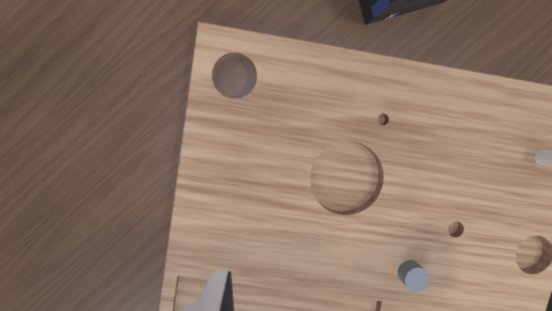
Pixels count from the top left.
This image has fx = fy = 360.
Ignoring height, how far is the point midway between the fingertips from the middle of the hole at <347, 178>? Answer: approximately 33 millimetres
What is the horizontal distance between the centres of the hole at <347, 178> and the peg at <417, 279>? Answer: approximately 53 millimetres
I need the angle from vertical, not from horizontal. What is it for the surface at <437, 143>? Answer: approximately 90 degrees
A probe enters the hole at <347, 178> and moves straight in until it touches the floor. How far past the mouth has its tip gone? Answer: approximately 7 millimetres
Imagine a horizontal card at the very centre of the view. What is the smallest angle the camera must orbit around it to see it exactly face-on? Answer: approximately 7 degrees
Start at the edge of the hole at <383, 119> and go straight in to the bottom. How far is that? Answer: approximately 5 millimetres
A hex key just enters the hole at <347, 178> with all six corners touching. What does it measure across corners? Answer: approximately 33 millimetres
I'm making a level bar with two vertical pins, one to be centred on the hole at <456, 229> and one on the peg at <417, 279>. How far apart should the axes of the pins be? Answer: approximately 29 millimetres
